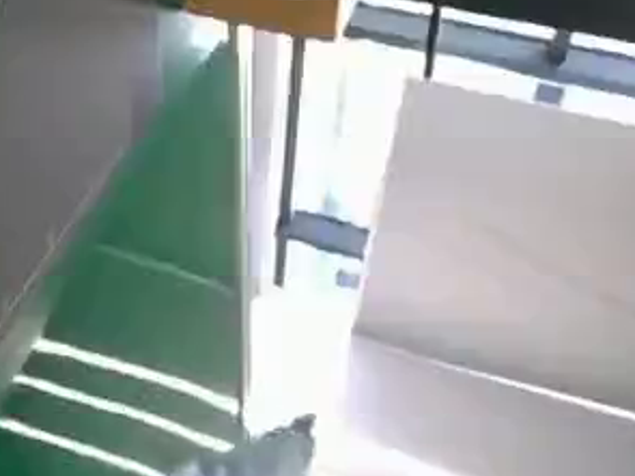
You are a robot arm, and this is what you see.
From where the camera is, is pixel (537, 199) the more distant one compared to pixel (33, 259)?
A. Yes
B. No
A
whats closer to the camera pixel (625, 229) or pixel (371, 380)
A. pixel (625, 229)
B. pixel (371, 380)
A
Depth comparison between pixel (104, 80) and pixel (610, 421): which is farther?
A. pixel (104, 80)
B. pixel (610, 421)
B
